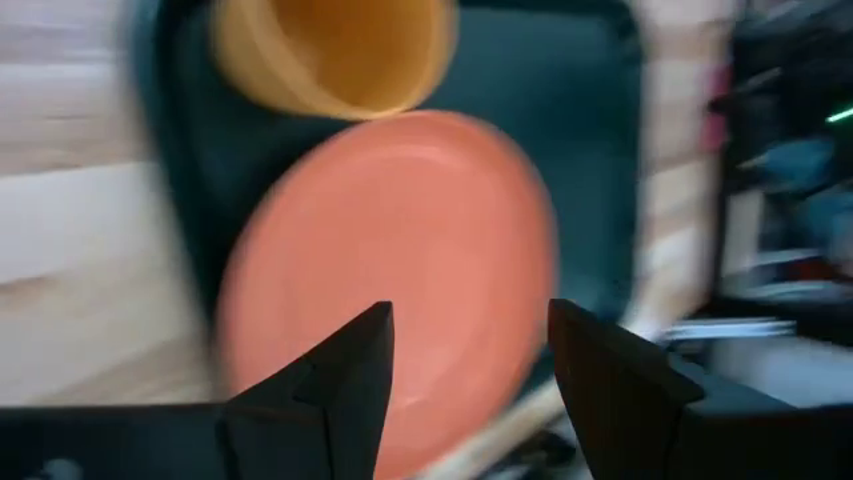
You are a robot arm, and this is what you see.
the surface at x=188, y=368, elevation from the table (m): 0.000
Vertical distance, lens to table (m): 0.256
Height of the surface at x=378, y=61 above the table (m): 0.072
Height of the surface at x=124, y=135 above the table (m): 0.000
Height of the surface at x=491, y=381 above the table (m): 0.019
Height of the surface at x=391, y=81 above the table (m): 0.087
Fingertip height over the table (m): 0.178
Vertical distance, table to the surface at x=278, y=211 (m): 0.017
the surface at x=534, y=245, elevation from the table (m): 0.023
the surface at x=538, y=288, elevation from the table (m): 0.024
